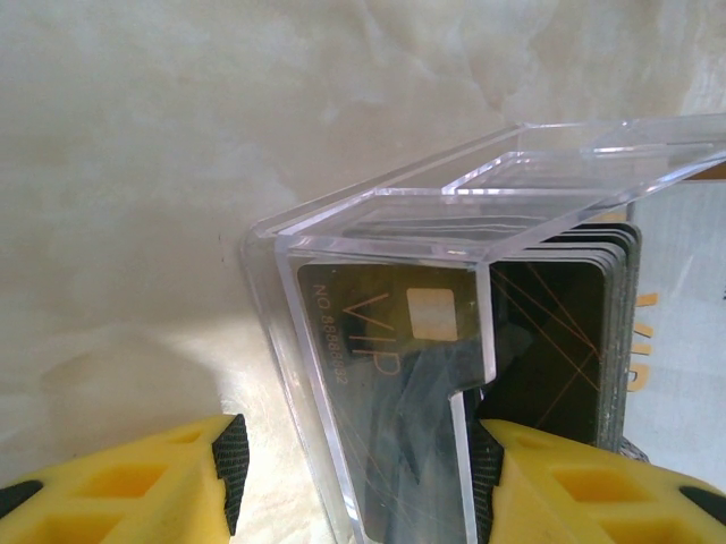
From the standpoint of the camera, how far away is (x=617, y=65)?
0.161m

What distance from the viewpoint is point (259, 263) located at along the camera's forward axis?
0.306ft

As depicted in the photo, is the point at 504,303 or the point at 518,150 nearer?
the point at 504,303

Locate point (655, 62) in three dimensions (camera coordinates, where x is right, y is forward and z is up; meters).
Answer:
(0.121, 0.178, 0.086)

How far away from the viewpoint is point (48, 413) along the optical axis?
0.076 m

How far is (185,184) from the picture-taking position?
0.080 meters

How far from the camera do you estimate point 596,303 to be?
6.8 centimetres

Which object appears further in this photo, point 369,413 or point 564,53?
point 564,53

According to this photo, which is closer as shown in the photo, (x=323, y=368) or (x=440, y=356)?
(x=440, y=356)

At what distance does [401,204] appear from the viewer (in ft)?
0.322

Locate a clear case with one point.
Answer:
(374,227)

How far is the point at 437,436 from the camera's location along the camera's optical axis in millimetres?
87

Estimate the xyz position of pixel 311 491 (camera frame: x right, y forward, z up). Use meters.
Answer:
(-0.012, 0.118, -0.057)

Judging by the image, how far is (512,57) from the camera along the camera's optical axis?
0.411ft

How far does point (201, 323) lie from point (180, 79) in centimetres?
4.5

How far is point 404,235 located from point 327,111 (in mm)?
35

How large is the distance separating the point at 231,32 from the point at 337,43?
0.023 m
